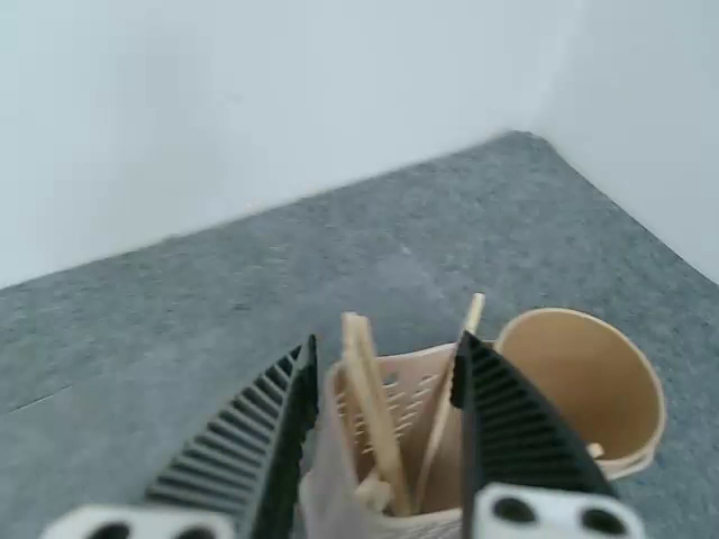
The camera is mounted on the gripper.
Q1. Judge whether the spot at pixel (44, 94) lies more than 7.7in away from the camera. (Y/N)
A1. Y

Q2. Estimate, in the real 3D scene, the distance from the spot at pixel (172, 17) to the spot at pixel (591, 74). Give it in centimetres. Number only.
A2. 50.3

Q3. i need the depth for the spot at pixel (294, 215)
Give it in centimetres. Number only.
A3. 54.0

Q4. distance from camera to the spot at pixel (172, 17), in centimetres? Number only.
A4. 35.4

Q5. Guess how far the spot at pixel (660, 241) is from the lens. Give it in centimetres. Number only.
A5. 61.3

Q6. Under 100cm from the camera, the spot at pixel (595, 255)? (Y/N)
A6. Y

